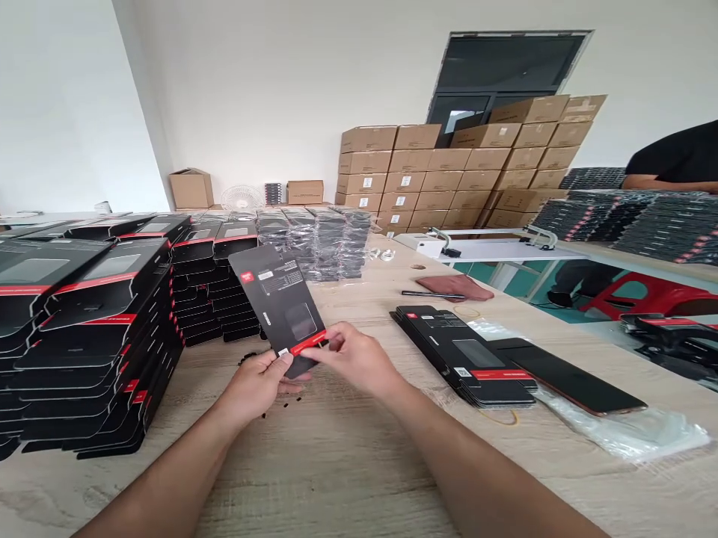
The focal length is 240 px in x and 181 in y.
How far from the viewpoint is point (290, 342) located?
347 millimetres

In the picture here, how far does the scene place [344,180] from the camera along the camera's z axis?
7.552 feet

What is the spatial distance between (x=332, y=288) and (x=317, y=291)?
0.047m

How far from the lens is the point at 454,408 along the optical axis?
16.57 inches

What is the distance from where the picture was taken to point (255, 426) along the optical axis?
30.3cm

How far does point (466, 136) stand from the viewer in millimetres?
2609

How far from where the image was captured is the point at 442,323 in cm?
57.5

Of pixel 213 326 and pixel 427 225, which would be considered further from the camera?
pixel 427 225

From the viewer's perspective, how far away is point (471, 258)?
1.296 meters

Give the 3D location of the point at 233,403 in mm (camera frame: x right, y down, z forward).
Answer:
(-137, 205, 245)

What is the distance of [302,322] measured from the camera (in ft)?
1.185

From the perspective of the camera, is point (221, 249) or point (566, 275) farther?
point (566, 275)

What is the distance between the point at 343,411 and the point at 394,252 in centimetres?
82.7

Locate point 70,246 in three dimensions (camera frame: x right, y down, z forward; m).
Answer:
(-0.366, -0.039, 0.205)

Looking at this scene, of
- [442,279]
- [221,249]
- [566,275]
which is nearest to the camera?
[221,249]

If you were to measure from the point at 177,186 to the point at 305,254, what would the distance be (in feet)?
6.652

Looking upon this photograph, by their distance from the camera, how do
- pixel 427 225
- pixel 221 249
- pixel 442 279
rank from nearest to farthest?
pixel 221 249 → pixel 442 279 → pixel 427 225

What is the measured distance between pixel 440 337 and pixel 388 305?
17.5 centimetres

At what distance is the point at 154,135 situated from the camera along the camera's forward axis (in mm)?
1445

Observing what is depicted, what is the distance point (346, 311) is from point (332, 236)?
0.266m

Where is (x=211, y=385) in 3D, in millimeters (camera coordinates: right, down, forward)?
(-231, 257, 339)

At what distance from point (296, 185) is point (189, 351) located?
2355 mm
